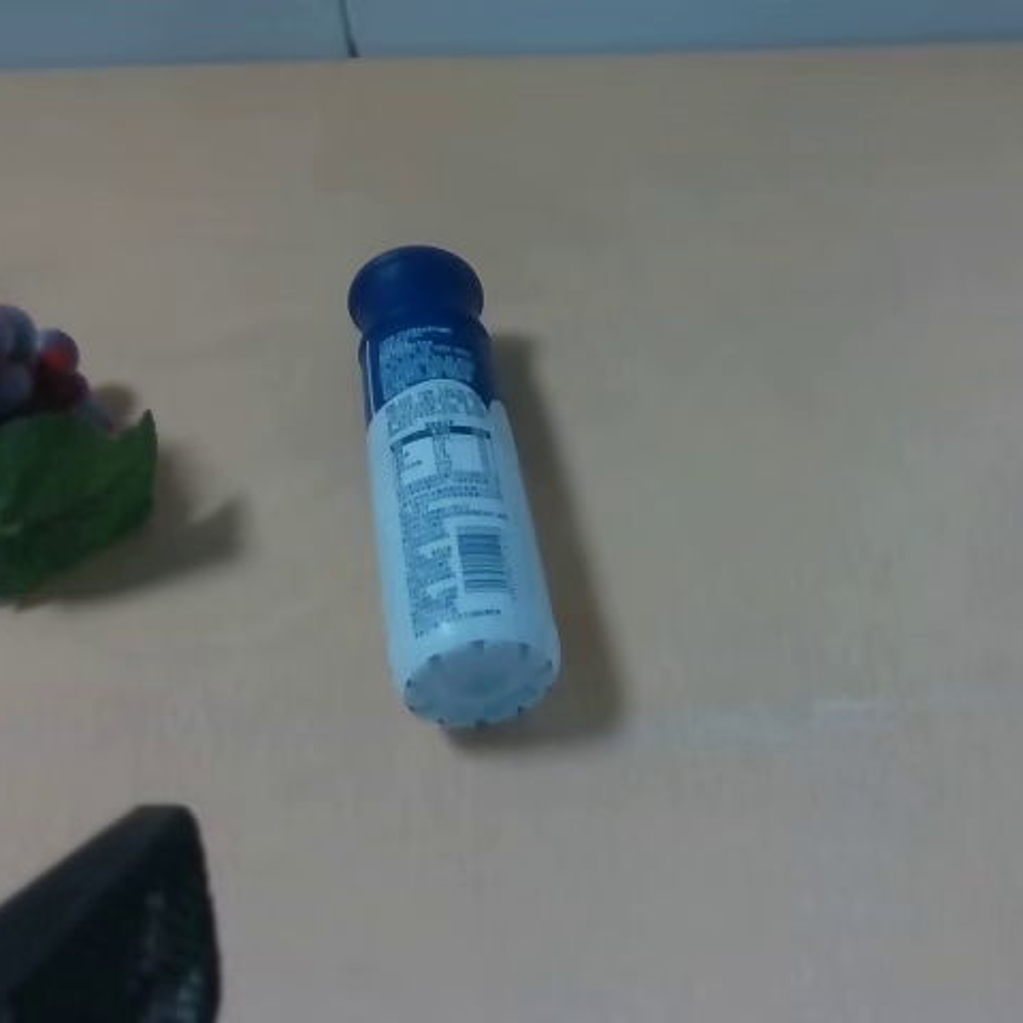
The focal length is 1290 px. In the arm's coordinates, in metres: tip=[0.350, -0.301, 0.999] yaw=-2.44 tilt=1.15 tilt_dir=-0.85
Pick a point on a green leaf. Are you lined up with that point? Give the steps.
Green leaf: at (58, 495)
Spot straight below the gripper: below the picture
Gap right in the picture ≈ -0.191 m
Gap up in the picture ≈ 0.229 m
Picture right, in the arm's axes = (cos(yaw), sin(yaw)) = (cos(-2.44), sin(-2.44)) = (-0.764, -0.645)
Picture up, in the arm's axes = (-sin(yaw), cos(yaw)) = (0.645, -0.764)
Move = gap right · picture right + gap up · picture up = -0.191 · (-0.764, -0.645) + 0.229 · (0.645, -0.764) = (0.294, -0.052) m
Target = tip + move = (0.350, -0.301) + (0.294, -0.052) = (0.644, -0.353) m
Distance to move = √(0.294² + (-0.052)²) = 0.299 m
Lined up (within 0.02 m)? 0.299 ≥ 0.02, so no
